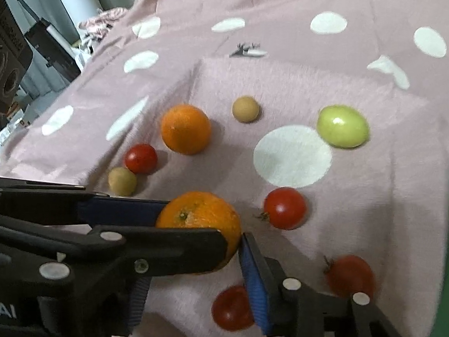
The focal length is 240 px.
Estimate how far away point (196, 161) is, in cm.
22.0
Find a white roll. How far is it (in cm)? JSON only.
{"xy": [80, 1], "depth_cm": 77.3}
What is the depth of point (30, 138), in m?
0.363
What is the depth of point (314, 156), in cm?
18.5
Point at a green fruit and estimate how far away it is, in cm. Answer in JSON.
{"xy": [342, 126], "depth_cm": 16.3}
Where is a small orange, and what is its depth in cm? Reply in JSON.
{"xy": [186, 126], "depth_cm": 20.2}
